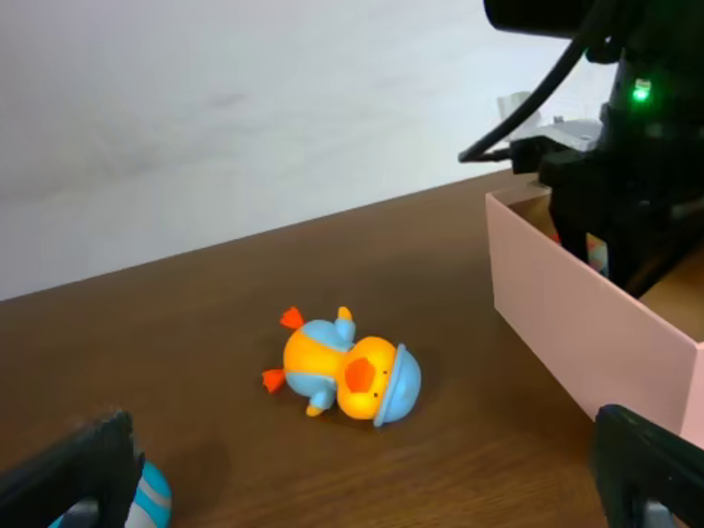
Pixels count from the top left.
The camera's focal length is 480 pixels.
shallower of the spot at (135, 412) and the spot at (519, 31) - The spot at (519, 31)
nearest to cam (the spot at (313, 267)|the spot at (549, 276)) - The spot at (549, 276)
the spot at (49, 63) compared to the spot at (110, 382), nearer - The spot at (110, 382)
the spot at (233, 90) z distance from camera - 543mm
